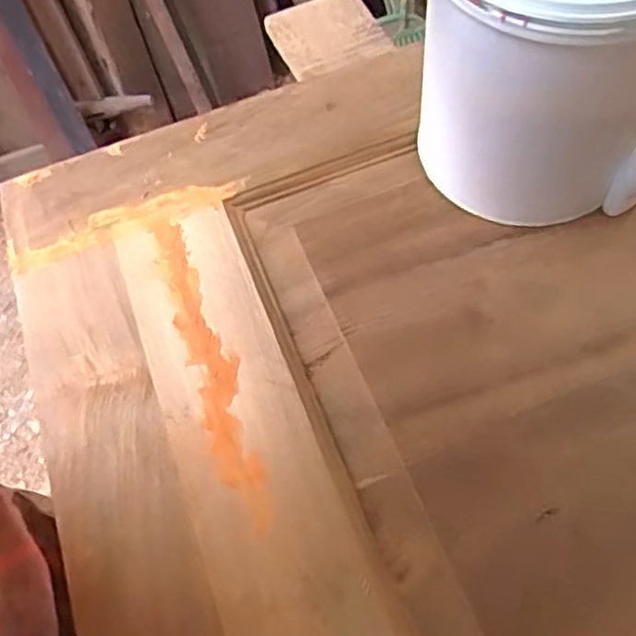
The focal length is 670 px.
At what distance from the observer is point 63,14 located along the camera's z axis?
1.505 m

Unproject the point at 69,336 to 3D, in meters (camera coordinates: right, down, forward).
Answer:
(-0.189, 0.014, 0.521)

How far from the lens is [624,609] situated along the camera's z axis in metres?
0.389

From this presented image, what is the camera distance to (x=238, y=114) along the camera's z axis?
619 millimetres

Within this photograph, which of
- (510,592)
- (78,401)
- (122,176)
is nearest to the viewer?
(510,592)

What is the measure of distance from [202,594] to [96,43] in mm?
1447

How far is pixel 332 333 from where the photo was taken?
0.505 m

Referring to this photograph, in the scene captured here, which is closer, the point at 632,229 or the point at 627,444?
the point at 627,444

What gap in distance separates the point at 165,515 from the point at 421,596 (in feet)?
0.570

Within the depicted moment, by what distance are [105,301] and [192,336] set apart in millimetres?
80

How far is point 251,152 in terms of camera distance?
610 millimetres

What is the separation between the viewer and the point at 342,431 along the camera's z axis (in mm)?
470

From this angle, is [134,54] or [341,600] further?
[134,54]

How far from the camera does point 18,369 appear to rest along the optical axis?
151.0cm

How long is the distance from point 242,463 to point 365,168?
0.930ft

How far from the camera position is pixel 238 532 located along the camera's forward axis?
434 mm

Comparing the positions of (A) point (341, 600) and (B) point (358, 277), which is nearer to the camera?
(A) point (341, 600)

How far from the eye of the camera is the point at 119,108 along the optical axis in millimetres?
1621

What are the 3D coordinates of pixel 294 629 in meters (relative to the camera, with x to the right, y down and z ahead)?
(-0.014, 0.191, 0.405)

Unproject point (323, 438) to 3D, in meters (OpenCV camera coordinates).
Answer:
(0.004, 0.084, 0.461)

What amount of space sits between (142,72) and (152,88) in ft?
0.137

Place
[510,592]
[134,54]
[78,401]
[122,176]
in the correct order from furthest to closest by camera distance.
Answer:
[134,54] → [122,176] → [78,401] → [510,592]

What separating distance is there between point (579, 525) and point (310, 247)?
0.950 ft
